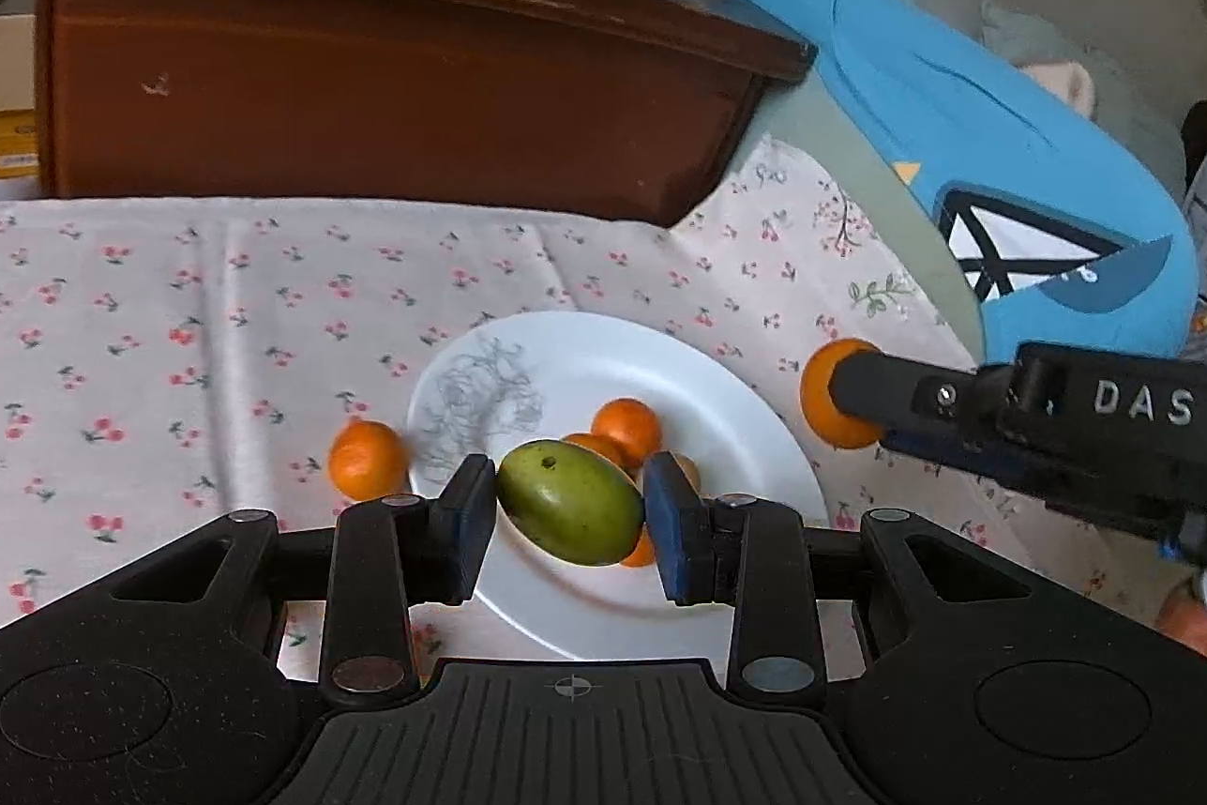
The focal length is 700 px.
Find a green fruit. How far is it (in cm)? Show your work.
Position in the image: (561, 493)
Edge pixels: (545, 550), (594, 453)
Span in the image = √((594 - 545)² + (550 - 453)²) = 109 px
Real span ≈ 2.3 cm
Distance from the camera = focal length · real span / span in the image = 700 · 2.3 / 109 = 14.8 cm
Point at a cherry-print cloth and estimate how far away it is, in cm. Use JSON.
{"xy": [55, 387], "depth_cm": 23.3}
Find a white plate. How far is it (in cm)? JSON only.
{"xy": [519, 379], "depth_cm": 33.0}
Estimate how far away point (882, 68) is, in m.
0.385
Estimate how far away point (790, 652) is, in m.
0.064
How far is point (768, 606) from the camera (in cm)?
7.3
